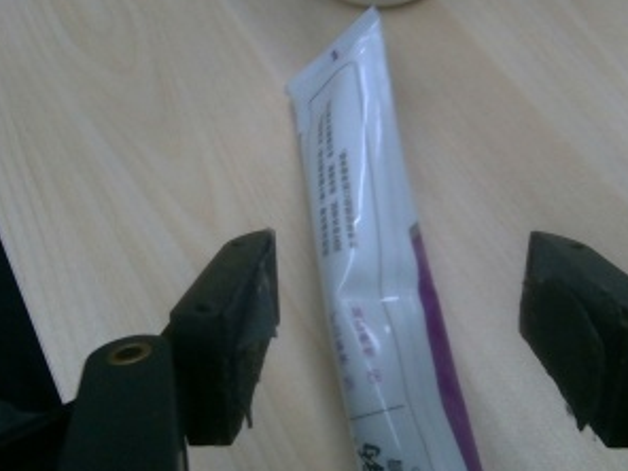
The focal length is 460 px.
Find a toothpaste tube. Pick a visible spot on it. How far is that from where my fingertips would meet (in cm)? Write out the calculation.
Where the fingertips would meet: pixel (393, 266), depth: about 11.2 cm
Toothpaste tube: pixel (376, 253), depth: about 12.5 cm
Forward = object depth - fingertip depth = 12.5 - 11.2 = 1.3 cm
Right of the fingertips: about -0.4 cm
Down from the fingertips: about -0.3 cm
Distance = sqrt(forward^2 + right^2 + down^2) = sqrt(1.3^2 + (-0.4)^2 + (-0.3)^2) = 1.4 cm
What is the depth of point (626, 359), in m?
0.067
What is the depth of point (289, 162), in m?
0.167
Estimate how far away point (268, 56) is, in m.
0.185
